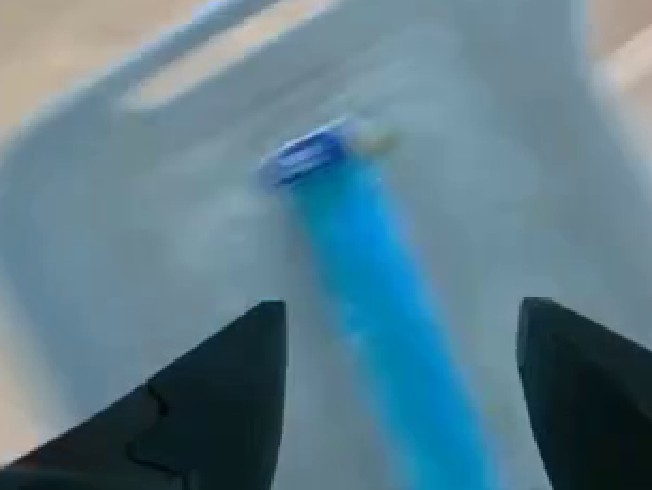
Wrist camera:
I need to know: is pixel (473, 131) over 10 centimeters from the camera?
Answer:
Yes
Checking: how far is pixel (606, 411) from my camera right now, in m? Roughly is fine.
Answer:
0.08 meters
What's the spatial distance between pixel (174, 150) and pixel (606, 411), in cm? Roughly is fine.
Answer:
17 centimeters
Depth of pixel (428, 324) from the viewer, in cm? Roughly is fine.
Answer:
20 centimeters
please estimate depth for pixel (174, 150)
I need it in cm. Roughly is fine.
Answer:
21 centimeters
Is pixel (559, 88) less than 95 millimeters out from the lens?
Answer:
No
